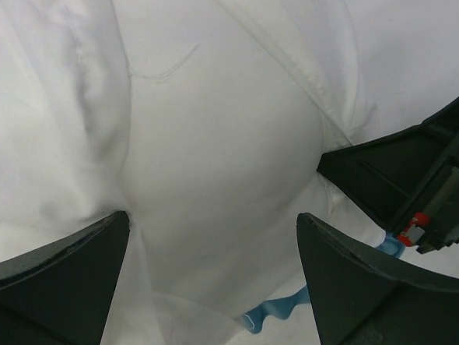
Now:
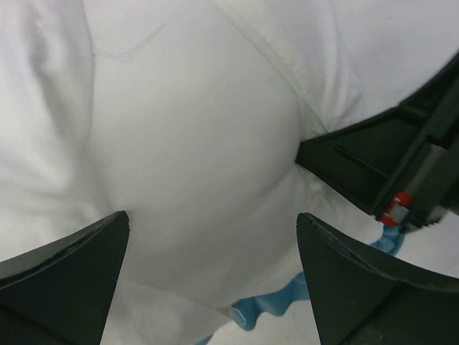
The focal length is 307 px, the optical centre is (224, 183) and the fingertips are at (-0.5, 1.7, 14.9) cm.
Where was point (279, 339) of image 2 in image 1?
[282, 339]
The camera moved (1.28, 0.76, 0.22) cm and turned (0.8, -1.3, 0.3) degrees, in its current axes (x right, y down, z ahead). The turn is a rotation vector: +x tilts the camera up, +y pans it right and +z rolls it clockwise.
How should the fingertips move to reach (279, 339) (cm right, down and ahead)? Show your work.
In image 1: (282, 339)
Lens distortion: small
Corrected for the turn = (282, 339) rotated by (-0.8, 1.3, -0.3) degrees = (291, 345)
Parallax in x = 291 - 279 = 12 px
Pixels from centre = 291 - 224 = 67 px
Depth = (focal length * move right - pixels from centre * move ahead) / parallax = (307 * 1.28 - 67 * 0.22) / 12 = (392.96 - 14.74) / 12 = 378.22 / 12 = 31.5 cm
Right of the camera ~ 5.8 cm
Down from the camera ~ 16.2 cm
Offset = (right, down, depth) - fingertips = (5.8, 16.2, 31.5) - (-0.5, 1.7, 14.9) = (6.3, 14.5, 16.6) cm
If I closed now, would that point be between the fingertips? no
